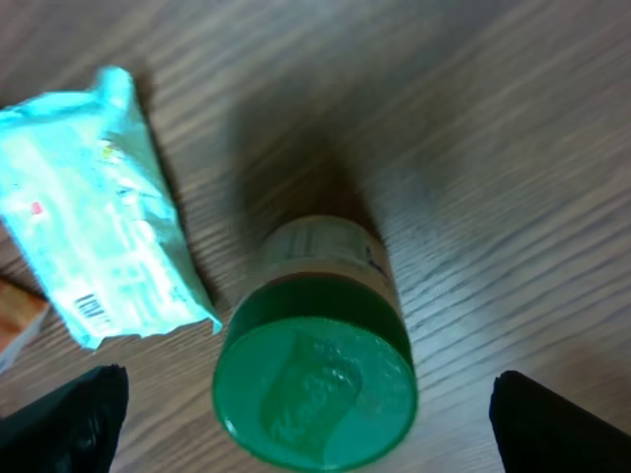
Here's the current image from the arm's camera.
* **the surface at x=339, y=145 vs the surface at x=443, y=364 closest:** The surface at x=339, y=145
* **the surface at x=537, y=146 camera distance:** 7.1 inches
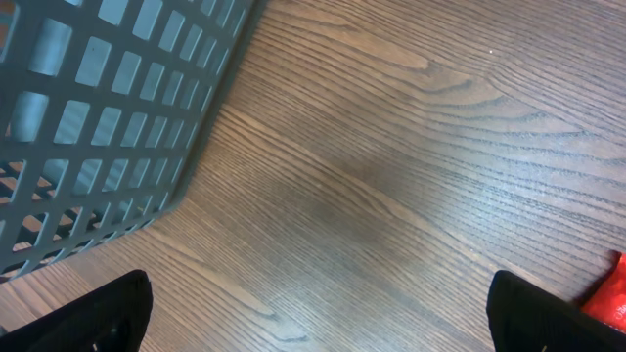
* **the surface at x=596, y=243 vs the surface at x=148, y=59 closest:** The surface at x=148, y=59
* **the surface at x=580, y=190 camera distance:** 9.9 inches
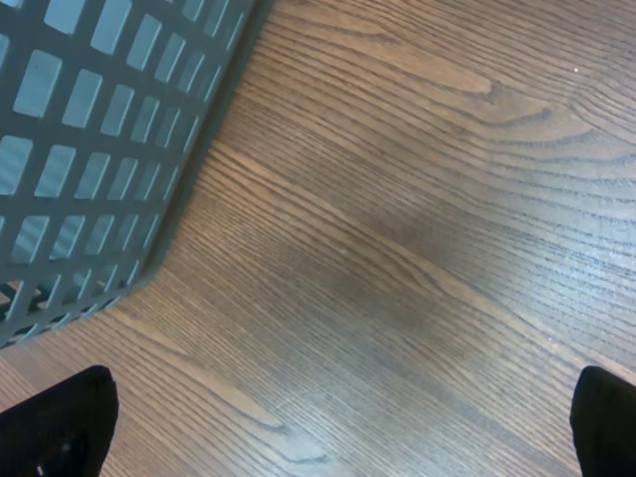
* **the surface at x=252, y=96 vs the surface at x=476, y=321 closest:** The surface at x=476, y=321
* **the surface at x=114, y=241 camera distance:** 11.0 inches
